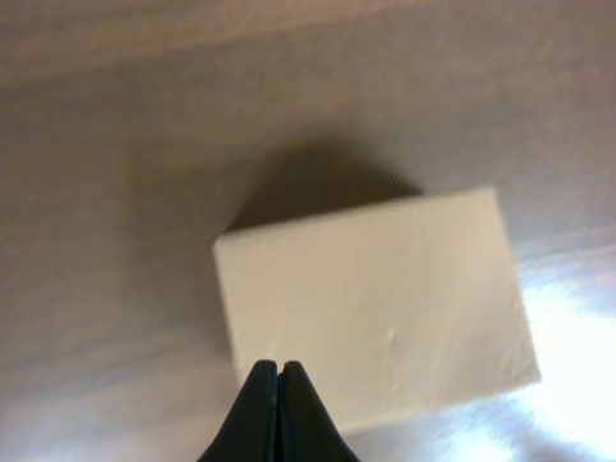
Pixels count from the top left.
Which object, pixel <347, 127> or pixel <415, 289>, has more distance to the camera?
pixel <347, 127>

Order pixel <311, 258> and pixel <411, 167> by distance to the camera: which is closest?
pixel <311, 258>

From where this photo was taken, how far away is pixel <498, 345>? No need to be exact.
286 mm

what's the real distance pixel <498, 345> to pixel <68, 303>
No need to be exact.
345 mm

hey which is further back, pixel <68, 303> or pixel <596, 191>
pixel <596, 191>

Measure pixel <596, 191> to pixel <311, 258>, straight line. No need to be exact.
319 mm

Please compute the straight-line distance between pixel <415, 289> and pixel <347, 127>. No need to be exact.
167 mm

